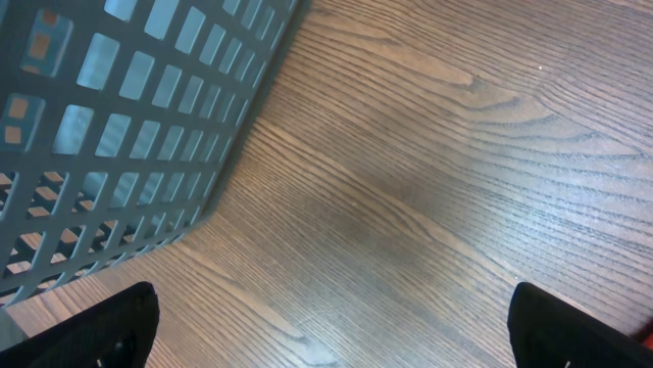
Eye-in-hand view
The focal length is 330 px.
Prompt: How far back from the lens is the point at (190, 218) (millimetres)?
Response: 311 millimetres

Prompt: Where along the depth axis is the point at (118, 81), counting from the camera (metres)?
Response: 0.175 metres

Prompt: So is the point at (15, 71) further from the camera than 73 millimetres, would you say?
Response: yes

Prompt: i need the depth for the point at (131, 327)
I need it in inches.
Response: 3.4 inches

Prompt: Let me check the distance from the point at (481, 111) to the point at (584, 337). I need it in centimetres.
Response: 24.7 centimetres

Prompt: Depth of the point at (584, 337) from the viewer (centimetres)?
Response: 6.3 centimetres

